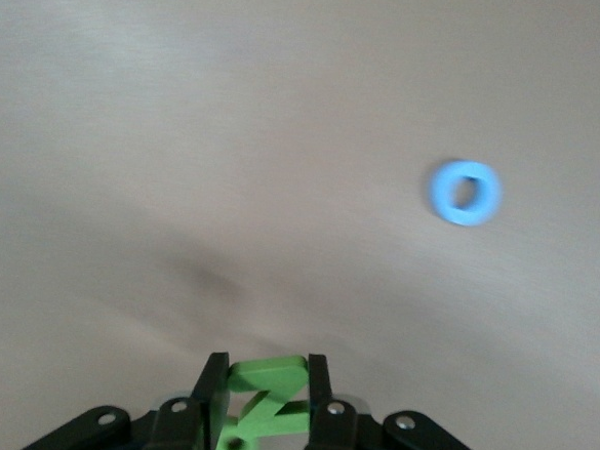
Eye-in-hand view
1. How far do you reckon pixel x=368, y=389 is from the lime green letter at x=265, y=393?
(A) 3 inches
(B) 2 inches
(A)
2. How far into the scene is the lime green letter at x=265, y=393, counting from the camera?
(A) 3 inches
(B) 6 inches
(B)
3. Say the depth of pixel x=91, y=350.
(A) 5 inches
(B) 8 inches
(B)
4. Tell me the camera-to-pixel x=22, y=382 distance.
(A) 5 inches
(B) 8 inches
(B)
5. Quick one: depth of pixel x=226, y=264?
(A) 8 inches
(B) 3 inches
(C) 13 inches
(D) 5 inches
(A)
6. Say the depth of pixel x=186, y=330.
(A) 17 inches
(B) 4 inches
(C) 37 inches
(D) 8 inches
(D)
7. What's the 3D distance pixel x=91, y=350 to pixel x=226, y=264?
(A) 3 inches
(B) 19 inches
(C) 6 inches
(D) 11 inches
(A)
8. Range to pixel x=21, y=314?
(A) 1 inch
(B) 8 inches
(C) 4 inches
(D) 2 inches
(B)
